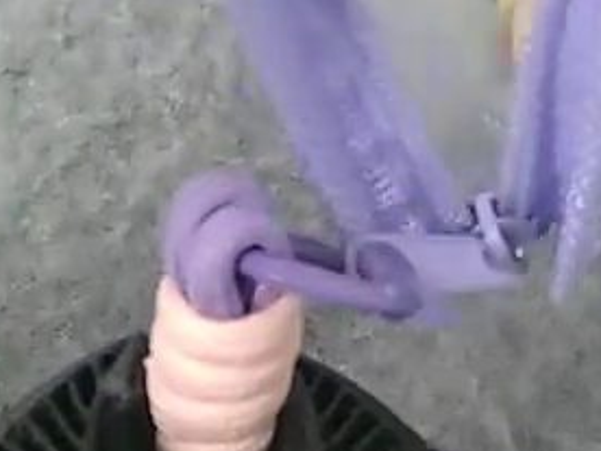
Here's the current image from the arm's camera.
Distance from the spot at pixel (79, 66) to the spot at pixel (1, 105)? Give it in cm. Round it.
2 cm.
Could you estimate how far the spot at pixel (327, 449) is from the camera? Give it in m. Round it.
0.11 m.
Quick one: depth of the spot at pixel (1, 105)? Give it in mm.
255 mm.
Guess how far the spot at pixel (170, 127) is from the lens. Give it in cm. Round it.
25 cm.
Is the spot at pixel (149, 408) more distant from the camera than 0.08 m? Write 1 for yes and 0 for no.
1
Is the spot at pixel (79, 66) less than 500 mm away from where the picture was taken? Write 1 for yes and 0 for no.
1
